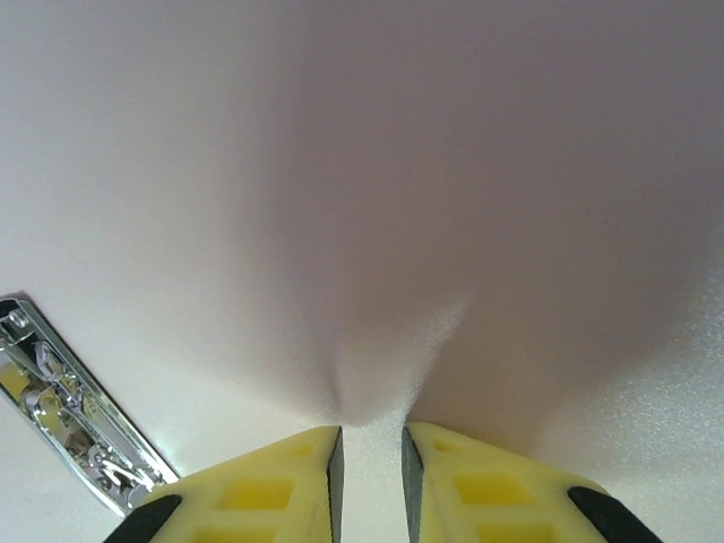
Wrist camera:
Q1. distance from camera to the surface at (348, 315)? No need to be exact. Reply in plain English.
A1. 3 inches or so.

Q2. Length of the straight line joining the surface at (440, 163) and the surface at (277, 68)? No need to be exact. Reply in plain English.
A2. About 1 inch, straight-line.

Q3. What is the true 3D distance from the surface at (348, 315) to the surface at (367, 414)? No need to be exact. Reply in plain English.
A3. Estimated: 1 inch.

